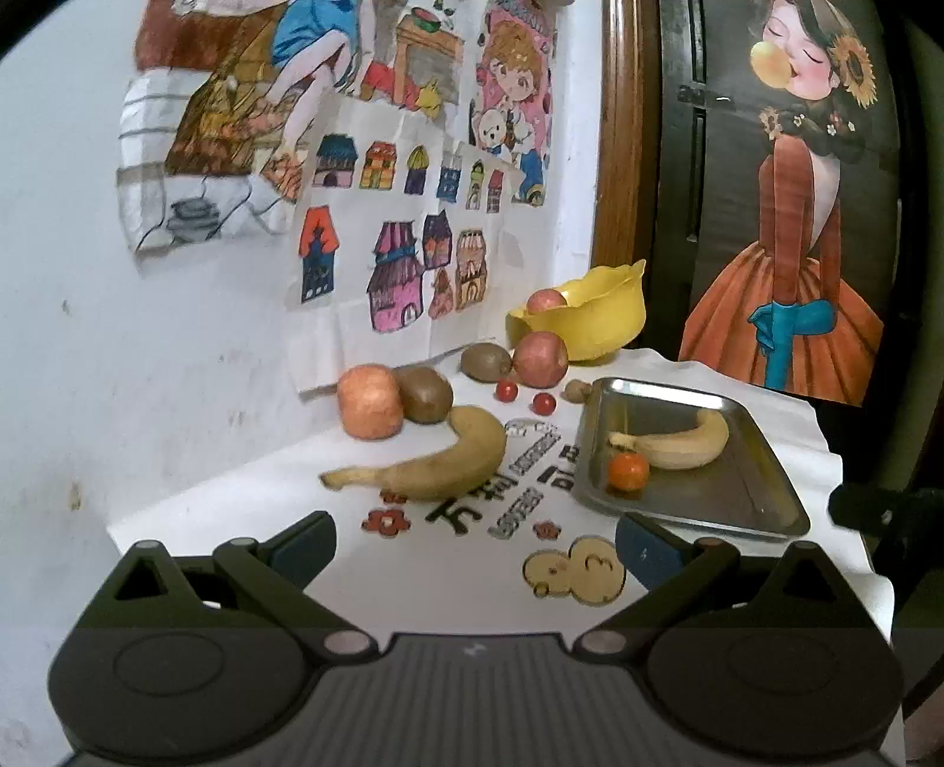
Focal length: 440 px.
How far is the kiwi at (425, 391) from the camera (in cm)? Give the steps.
Real size: about 5.5 cm
Edge pixels: (420, 367), (432, 423)
Apparent size = sqrt((432 - 420)^2 + (423 - 367)^2) = 57 px
Depth = focal length * real size / apparent size = 440 * 5.5 / 57 = 42.5 cm
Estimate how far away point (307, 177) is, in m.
0.297
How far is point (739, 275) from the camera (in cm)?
85.0
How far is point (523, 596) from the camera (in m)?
0.229
